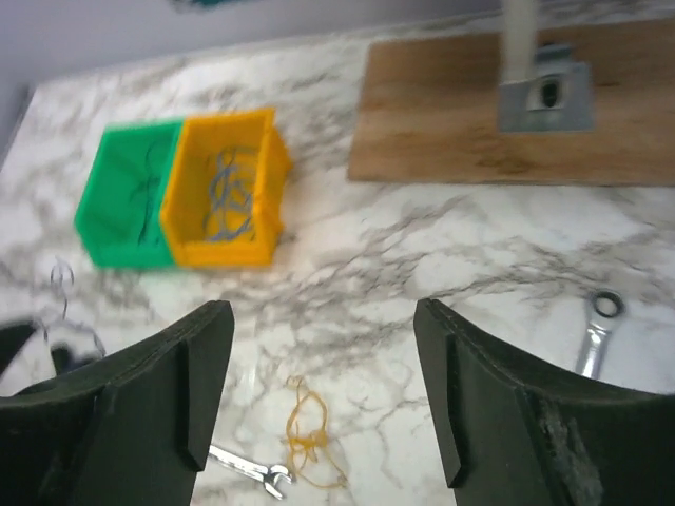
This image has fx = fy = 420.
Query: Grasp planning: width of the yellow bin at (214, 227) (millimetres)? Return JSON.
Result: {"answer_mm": 131}
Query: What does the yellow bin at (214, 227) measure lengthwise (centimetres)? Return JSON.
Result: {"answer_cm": 18.4}
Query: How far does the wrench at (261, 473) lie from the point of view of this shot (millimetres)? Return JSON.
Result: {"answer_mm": 407}
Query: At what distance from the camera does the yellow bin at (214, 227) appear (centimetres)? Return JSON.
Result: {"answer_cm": 52.7}
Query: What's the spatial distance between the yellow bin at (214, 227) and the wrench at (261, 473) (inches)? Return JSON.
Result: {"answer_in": 11.5}
